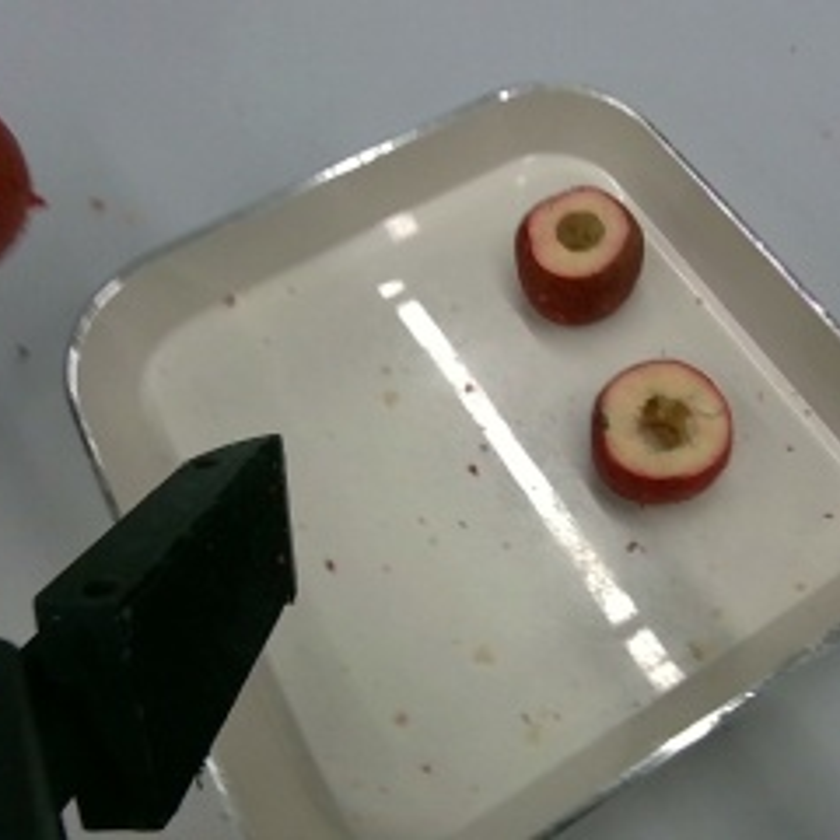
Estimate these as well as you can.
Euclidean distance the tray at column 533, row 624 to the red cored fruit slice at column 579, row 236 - 88 millimetres
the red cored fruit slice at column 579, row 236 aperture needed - 30 millimetres
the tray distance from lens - 155 millimetres
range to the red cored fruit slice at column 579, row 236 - 177 millimetres
